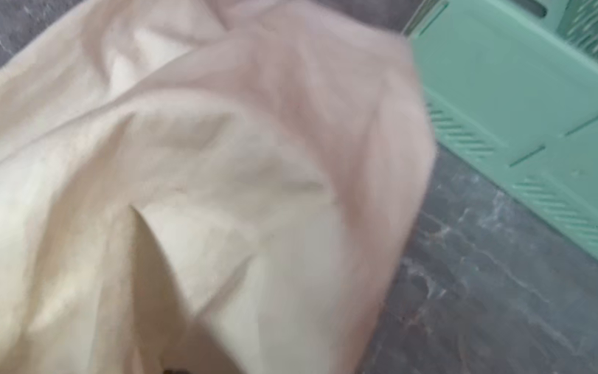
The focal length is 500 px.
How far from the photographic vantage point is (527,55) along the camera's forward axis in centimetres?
26.3

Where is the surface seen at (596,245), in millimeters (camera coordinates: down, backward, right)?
(26, -328, 150)

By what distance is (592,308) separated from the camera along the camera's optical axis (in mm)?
324

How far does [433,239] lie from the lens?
0.990ft

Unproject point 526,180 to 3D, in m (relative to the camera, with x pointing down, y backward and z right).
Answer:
(-0.006, -0.318, 0.117)

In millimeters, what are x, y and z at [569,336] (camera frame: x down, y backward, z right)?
(67, -312, 129)

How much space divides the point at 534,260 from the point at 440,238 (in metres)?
0.053

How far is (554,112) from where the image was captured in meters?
0.280

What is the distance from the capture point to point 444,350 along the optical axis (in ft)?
0.924

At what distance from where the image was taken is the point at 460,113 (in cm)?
30.5

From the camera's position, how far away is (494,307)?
301 mm

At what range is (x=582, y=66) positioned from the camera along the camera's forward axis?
25.6 cm

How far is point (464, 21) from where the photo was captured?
263 mm
